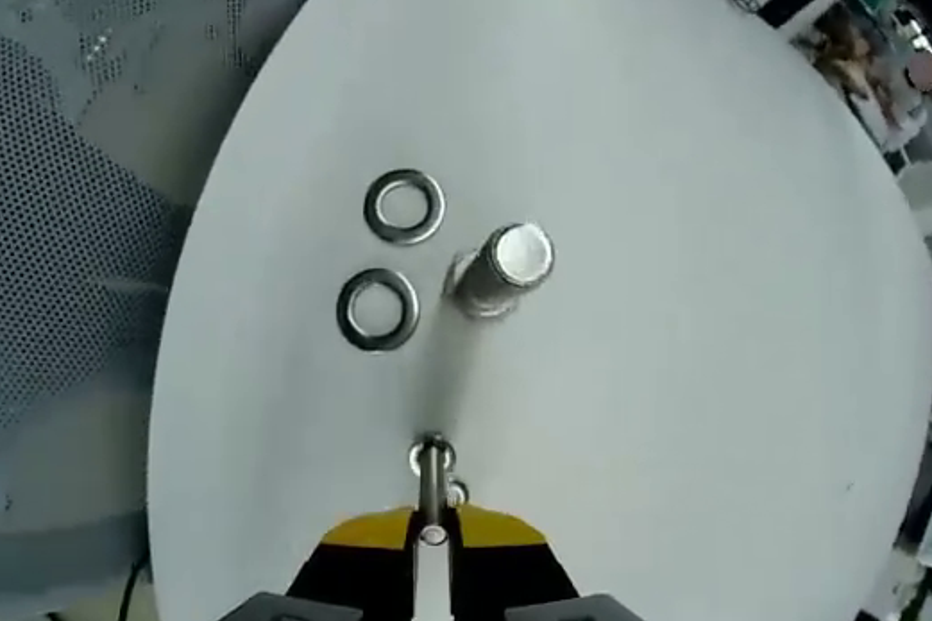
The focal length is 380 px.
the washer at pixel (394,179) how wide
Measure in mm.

36

